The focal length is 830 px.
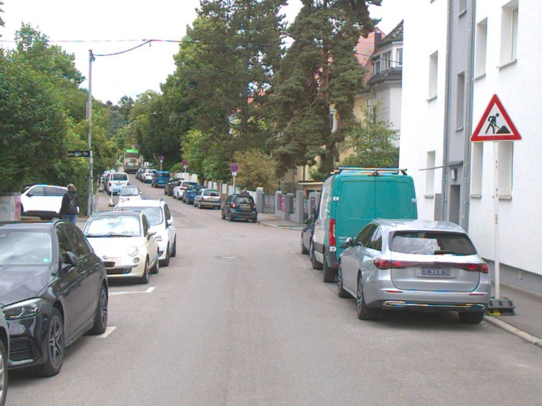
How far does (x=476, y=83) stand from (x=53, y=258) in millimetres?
13068

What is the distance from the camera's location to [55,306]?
8.14 meters

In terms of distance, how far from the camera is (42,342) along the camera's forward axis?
7756 millimetres

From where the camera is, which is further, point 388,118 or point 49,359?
point 388,118

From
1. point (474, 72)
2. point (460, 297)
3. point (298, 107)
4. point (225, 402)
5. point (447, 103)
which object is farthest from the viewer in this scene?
point (298, 107)

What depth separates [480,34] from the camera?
65.9 feet

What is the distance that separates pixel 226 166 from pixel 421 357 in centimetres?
5997

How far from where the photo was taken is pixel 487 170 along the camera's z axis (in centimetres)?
1908

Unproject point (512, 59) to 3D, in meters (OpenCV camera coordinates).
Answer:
(5.27, -2.98, 18.18)

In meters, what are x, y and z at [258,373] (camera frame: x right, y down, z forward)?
(-0.12, 1.59, 8.11)

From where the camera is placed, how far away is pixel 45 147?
24.8m

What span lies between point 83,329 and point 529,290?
980 centimetres

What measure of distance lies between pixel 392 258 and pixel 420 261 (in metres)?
0.40

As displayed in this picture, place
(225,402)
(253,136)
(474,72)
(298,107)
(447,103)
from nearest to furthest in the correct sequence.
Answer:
(225,402)
(474,72)
(447,103)
(298,107)
(253,136)

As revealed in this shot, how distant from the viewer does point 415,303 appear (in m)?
11.7

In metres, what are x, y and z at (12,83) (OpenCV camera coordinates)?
(-6.97, -3.08, 22.56)

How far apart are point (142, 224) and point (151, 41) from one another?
19686mm

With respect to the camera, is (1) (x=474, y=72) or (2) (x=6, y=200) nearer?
(1) (x=474, y=72)

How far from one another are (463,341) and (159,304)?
558 cm

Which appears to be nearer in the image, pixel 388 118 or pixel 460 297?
pixel 460 297

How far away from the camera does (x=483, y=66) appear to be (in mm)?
20099

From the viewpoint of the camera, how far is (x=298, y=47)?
4831 cm

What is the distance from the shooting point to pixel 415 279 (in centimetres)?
1168
